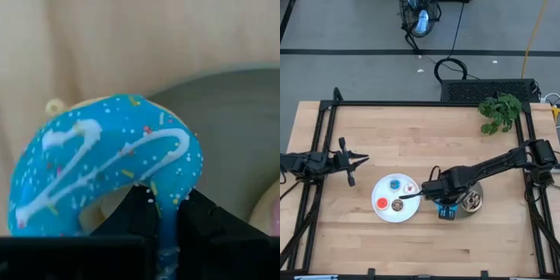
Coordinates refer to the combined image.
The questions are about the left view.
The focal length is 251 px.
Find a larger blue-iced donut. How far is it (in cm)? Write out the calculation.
Pixel: (106, 159)
Edge pixels: (25, 150), (186, 199)
Apparent size = sqrt((186 - 25)^2 + (199 - 150)^2) = 168 px
Physical size: about 5.8 cm
Distance = focal length * physical size / apparent size = 251 * 5.8 / 168 = 8.7 cm
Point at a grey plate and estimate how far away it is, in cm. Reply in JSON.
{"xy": [274, 123], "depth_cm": 11.2}
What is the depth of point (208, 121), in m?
0.116
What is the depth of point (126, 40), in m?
0.111
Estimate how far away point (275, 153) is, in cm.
11.5
